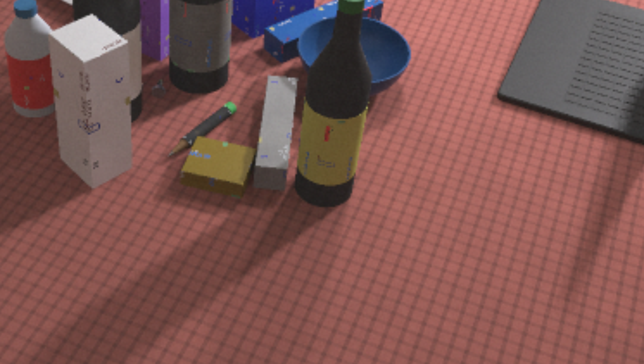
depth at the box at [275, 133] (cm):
134
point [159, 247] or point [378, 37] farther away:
point [378, 37]
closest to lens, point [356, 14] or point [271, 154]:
point [356, 14]
